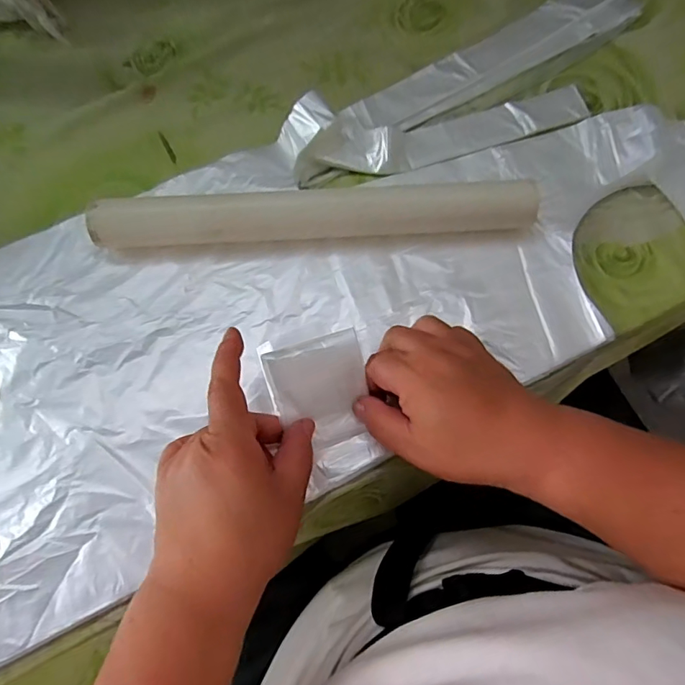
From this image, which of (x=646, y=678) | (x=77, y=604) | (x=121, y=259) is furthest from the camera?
(x=121, y=259)

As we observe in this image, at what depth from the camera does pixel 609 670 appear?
0.596ft

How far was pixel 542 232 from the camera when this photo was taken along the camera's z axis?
40.8 centimetres

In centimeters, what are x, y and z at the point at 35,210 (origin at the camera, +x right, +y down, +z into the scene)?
(-28.6, -12.3, 44.2)

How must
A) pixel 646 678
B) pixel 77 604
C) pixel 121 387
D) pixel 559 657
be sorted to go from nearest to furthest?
pixel 646 678 < pixel 559 657 < pixel 77 604 < pixel 121 387

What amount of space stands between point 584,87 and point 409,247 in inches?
10.53

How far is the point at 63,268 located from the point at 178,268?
0.094m

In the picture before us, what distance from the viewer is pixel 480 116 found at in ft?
1.529

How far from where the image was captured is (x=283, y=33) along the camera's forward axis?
1.646 ft

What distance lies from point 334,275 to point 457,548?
0.793 feet

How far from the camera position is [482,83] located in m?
0.473

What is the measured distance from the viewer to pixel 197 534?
258 millimetres

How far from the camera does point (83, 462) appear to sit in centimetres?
34.4

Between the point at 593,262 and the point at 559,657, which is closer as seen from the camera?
the point at 559,657

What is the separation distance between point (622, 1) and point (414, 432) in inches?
21.57

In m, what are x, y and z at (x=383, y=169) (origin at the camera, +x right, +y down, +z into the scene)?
(0.038, -0.161, 0.440)

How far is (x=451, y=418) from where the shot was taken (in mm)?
283

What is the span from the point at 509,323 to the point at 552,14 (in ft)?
1.219

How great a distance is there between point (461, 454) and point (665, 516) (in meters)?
0.107

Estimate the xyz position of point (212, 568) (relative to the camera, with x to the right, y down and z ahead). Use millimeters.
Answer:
(-69, 119, 250)

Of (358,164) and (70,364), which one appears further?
(358,164)

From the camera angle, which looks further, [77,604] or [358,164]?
[358,164]

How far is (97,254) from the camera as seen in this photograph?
40.2cm
